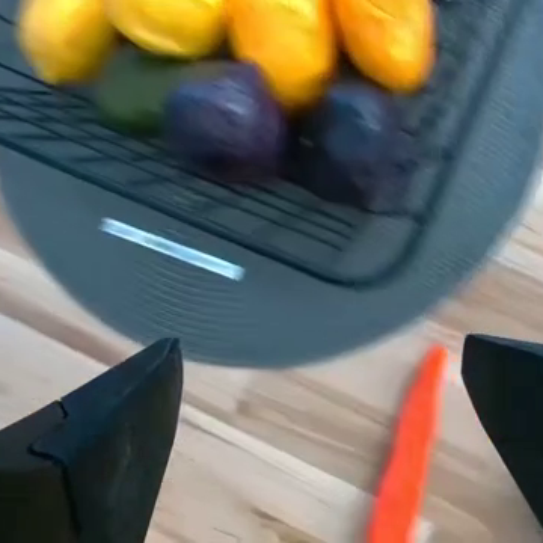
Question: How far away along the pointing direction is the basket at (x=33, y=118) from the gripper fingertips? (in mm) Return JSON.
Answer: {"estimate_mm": 261}

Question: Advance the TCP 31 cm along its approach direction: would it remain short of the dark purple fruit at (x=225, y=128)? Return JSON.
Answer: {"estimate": false}

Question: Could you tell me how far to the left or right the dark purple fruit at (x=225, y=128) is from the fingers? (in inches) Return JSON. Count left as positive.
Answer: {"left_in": 1.4}

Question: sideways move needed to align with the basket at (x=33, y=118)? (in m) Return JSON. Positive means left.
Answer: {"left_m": 0.182}

